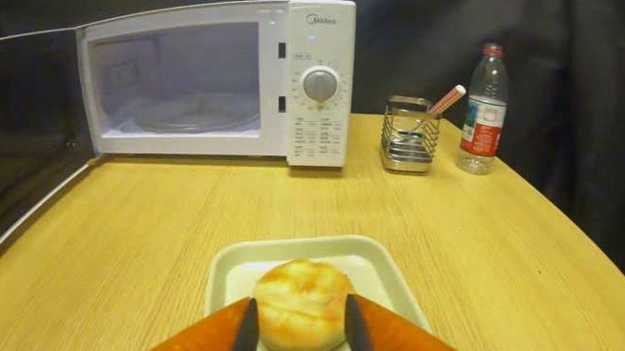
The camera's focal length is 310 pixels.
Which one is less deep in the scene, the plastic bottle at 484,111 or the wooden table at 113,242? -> the wooden table
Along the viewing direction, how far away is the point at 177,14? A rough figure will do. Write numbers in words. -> thirty centimetres
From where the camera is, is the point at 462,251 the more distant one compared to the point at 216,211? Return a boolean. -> false
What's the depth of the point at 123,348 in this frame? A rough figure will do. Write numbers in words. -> seventeen centimetres
